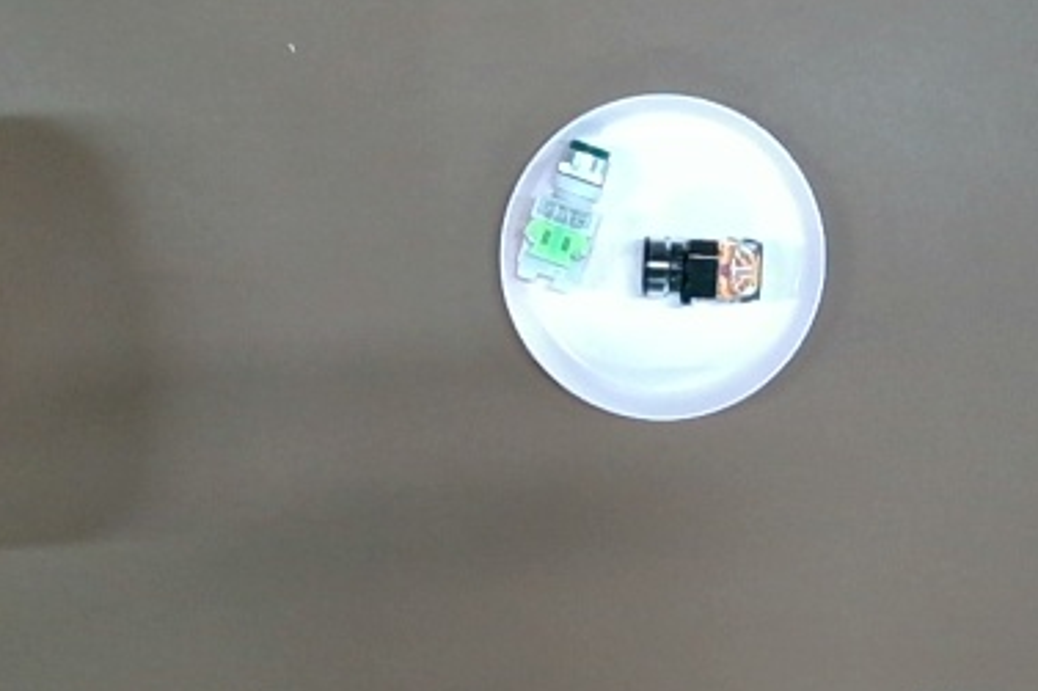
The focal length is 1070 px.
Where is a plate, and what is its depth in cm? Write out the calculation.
Position in the image: (697, 174)
Edges: (499, 257), (824, 257)
Span in the image = 824 − 499 = 325 px
Actual span ≈ 18.5 cm
Distance = focal length × actual span / span in the image = 1070 × 18.5 / 325 = 60.9 cm
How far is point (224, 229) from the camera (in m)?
0.626
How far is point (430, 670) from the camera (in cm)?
65.3
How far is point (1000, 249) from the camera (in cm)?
62.0
